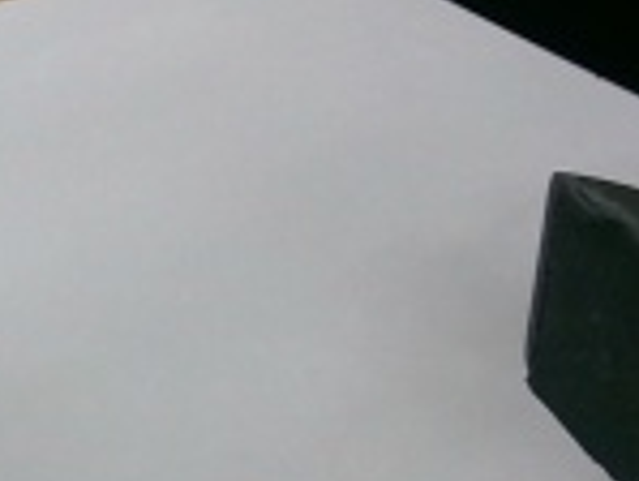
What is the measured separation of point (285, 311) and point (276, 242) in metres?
0.04

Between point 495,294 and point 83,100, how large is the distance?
0.22 m

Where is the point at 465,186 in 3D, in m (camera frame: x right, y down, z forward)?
(0.071, -0.028, 0.496)

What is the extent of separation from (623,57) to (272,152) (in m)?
0.81

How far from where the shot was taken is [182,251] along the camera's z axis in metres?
0.40

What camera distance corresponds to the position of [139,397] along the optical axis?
33.2 centimetres

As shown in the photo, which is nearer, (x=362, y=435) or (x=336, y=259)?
(x=362, y=435)

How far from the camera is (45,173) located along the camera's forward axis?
0.41 m

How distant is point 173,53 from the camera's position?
524 mm

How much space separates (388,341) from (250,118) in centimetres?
15.9

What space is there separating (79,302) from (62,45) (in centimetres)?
20.3

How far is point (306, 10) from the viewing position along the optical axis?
61.2 cm

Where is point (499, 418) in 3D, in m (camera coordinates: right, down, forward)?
(0.065, 0.066, 0.377)

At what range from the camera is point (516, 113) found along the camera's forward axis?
0.57m

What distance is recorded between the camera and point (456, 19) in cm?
65.3

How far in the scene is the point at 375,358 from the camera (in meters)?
0.38

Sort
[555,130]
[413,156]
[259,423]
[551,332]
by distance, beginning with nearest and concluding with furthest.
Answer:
[551,332], [259,423], [413,156], [555,130]

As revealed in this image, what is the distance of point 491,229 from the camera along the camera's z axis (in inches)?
18.61

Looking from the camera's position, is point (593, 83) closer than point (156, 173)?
No

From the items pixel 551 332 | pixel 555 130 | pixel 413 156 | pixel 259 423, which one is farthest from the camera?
pixel 555 130

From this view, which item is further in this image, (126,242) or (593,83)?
(593,83)

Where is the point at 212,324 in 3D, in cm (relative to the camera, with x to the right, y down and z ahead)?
(-4.3, 3.3, 37.1)

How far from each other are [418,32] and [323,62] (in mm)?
92
